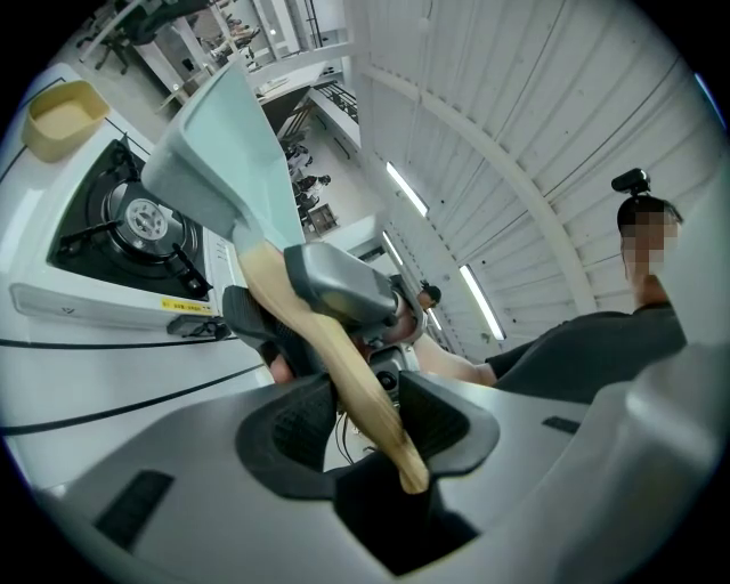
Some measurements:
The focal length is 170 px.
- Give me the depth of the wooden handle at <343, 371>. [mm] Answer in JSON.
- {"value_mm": 75}
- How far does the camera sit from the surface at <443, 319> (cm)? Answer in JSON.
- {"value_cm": 472.0}
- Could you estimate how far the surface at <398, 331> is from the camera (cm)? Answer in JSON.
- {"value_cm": 15.9}
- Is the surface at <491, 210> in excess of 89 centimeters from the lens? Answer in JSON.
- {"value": true}
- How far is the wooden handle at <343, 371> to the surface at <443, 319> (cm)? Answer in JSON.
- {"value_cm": 523.6}
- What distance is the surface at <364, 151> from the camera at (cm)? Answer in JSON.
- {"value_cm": 341.2}
